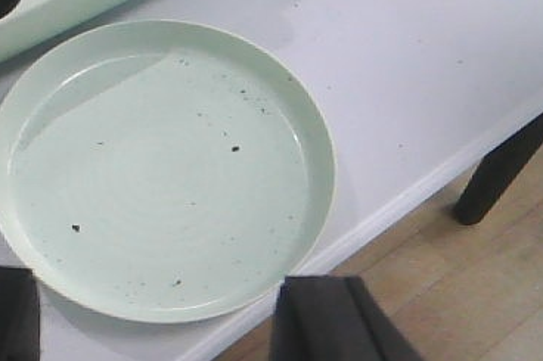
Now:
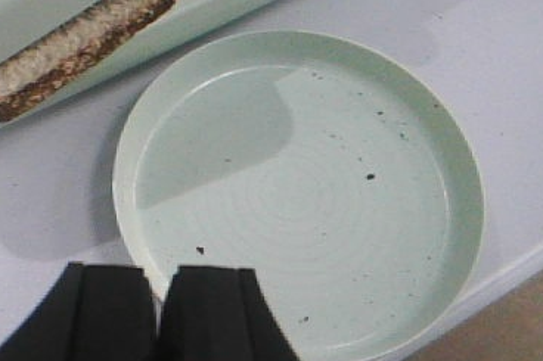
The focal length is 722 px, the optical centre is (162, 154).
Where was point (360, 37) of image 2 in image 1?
[223, 27]
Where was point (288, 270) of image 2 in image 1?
[160, 240]
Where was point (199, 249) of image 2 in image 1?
[75, 227]
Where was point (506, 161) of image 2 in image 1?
[360, 128]
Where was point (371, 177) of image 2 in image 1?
[236, 149]
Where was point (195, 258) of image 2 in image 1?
[70, 236]
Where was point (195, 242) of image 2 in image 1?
[70, 221]
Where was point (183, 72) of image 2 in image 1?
[53, 64]
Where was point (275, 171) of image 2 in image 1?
[146, 150]
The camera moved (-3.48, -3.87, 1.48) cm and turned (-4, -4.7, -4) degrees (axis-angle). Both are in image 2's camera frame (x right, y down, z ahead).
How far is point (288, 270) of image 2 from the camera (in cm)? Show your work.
Match in image 1: (160, 240)
Lens distortion: small
Corrected for the turn = (160, 240) rotated by (4, 4.7, 4) degrees = (215, 191)
Shift in y = 191 − 270 = -79 px
Pixels from centre = 191 − 154 = 37 px
Depth = (focal length × move down − pixels from centre × move ahead) ÷ shift = (722 × (-3.87) − 37 × 1.48) ÷ (-79) = (-2794.14 − 54.76) ÷ (-79) = -2848.9 ÷ (-79) = 36.1 cm
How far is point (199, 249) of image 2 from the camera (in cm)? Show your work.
Match in image 1: (75, 227)
Lens distortion: small
Corrected for the turn = (75, 227) rotated by (4, 4.7, 4) degrees = (132, 172)
Shift in y = 172 − 249 = -77 px
Pixels from centre = 172 − 154 = 18 px
Depth = (focal length × move down − pixels from centre × move ahead) ÷ shift = (722 × (-3.87) − 18 × 1.48) ÷ (-77) = (-2794.14 − 26.64) ÷ (-77) = -2820.78 ÷ (-77) = 36.6 cm
